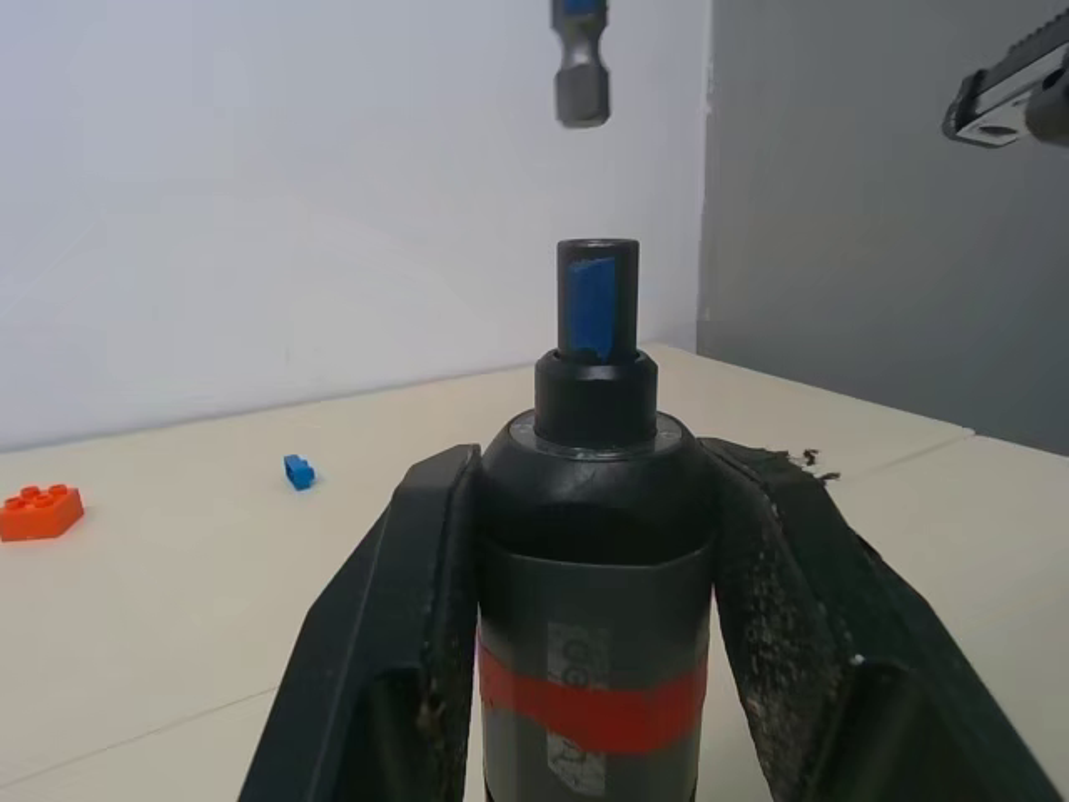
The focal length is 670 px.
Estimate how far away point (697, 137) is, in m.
0.885
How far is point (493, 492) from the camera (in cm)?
8.5
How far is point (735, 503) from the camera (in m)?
0.081
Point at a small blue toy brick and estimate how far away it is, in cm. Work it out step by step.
Position in the image: (298, 472)
Endpoints: (283, 457), (312, 486)
Size in pixels = sqrt((312 - 283)^2 + (486 - 457)^2) = 41 px
Real size: about 3.1 cm
Depth = focal length * real size / size in pixels = 670 * 3.1 / 41 = 50.7 cm
